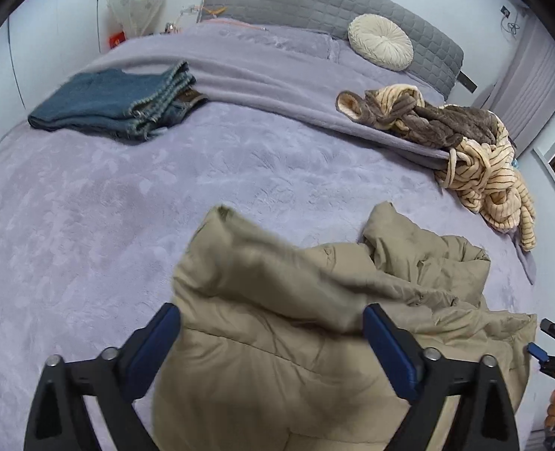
Query: What's the distance to the point at x=87, y=221 from the camera position? Answer in centimeters. Roughly is fine.
Result: 22 cm or so.
Query: Tell me how far into the scene the point at x=261, y=71 sits, measured from the camera. Answer in centimeters. Roughly is fine.
Result: Looks like 50 cm.
Query: What's the range from the camera to the point at x=395, y=306? Answer in centimeters. Roughly is fine.
Result: It's about 21 cm away.
Query: How far into the scene is the point at x=222, y=52, counting from the camera? Answer in centimeters. Roughly is fine.
Result: Maybe 55 cm.
Query: Pick the nearer of the point at x=119, y=264 and the point at x=364, y=106.
Result: Closer: the point at x=119, y=264
